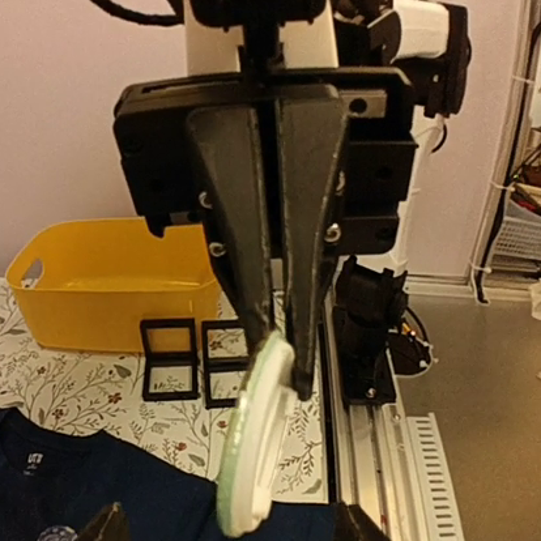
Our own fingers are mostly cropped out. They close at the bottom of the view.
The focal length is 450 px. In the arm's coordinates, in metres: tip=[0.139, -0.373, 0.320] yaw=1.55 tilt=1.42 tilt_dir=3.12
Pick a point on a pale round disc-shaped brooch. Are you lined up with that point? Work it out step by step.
Pale round disc-shaped brooch: at (254, 437)
Going straight down, the gripper lands at: (231, 525)
Error right in the picture ≈ 0.005 m
Error up in the picture ≈ 0.005 m
Picture right, in the arm's axes = (cos(yaw), sin(yaw)) = (cos(1.55), sin(1.55)) = (0.021, 1.000)
Picture up, in the arm's axes = (-sin(yaw), cos(yaw)) = (-1.000, 0.021)
Move = error right × picture right + error up × picture up = 0.005 × (0.021, 1.000) + 0.005 × (-1.000, 0.021) = (-0.005, 0.005) m
Target = tip + move = (0.139, -0.373) + (-0.005, 0.005) = (0.134, -0.368) m
Length of the move = √((-0.005)² + 0.005²) = 0.007 m
Lined up (within 0.02 m)? 0.007 < 0.02, so yes
